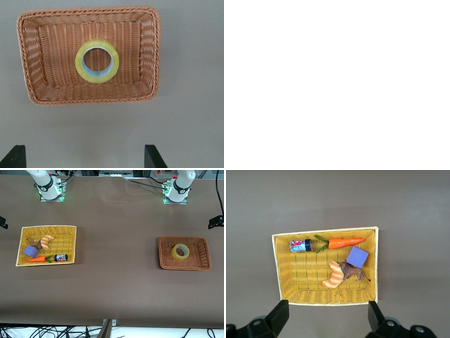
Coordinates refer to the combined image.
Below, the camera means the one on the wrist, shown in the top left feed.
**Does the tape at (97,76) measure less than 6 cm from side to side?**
no

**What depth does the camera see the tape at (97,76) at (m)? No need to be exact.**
0.53 m

